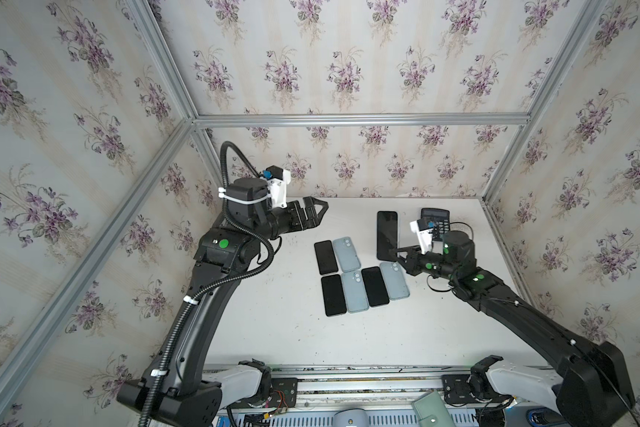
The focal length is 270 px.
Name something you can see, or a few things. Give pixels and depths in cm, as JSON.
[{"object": "green wallet pouch", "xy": [433, 415], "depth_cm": 70.0}, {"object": "black round puck", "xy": [491, 421], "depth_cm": 70.8}, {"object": "white perforated cable tray", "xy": [382, 418], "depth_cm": 70.9}]
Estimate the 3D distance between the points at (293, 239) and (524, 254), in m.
0.911
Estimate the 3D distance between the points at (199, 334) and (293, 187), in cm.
90.4
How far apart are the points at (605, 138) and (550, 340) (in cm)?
63.1
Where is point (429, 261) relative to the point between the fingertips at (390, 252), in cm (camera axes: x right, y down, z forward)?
8.7, 1.5, -9.4
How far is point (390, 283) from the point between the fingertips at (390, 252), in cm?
21.8
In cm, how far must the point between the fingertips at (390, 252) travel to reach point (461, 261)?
22.1
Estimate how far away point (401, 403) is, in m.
0.737
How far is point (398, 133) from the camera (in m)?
1.080
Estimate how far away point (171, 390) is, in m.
0.360
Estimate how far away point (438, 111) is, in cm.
101.3
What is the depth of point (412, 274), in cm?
68.7
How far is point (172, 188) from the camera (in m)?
0.883
